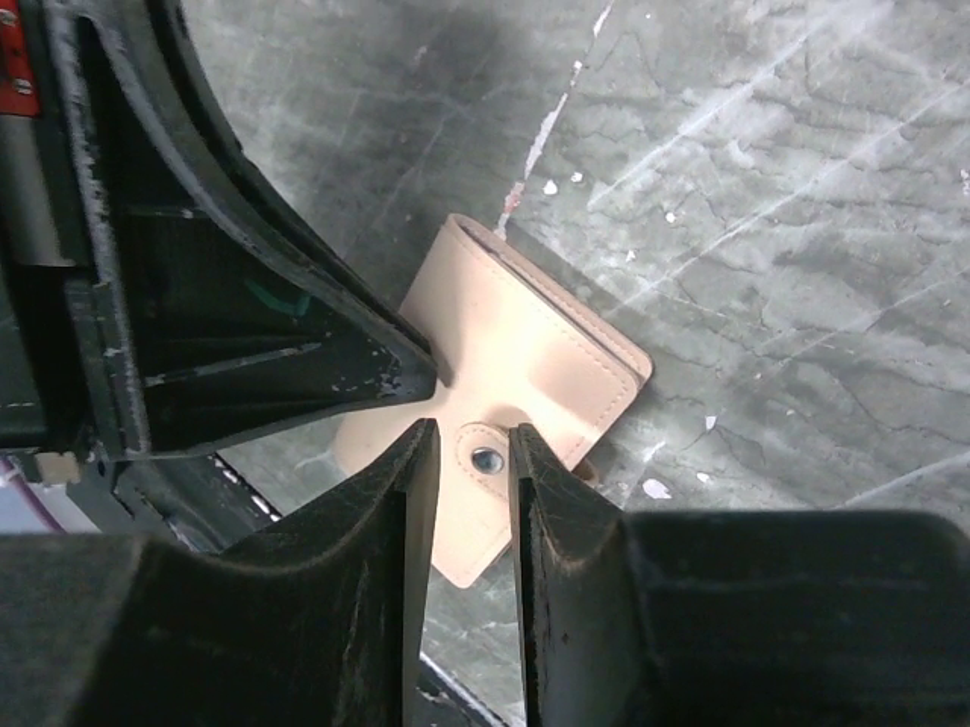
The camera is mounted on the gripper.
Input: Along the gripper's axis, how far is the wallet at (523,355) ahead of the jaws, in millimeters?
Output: 28
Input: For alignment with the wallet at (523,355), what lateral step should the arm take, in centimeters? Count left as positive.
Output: -1.1
